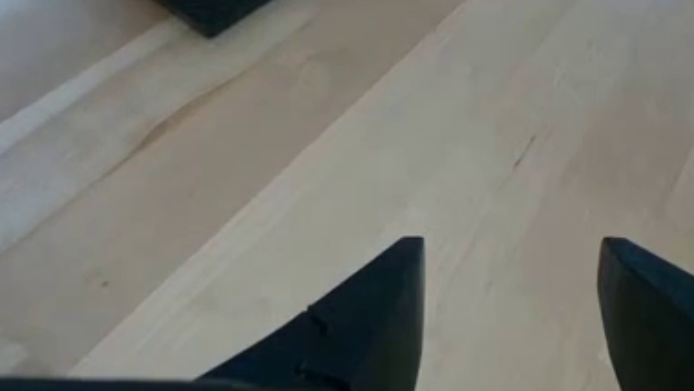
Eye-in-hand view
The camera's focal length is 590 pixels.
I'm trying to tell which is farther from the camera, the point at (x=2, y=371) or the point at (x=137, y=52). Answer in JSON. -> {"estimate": "point at (x=137, y=52)"}
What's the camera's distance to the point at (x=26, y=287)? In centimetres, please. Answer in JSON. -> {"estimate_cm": 21.1}
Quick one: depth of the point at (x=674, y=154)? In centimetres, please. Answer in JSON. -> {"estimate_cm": 26.5}
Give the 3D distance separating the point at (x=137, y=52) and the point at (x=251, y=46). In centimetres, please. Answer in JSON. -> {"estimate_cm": 4.7}
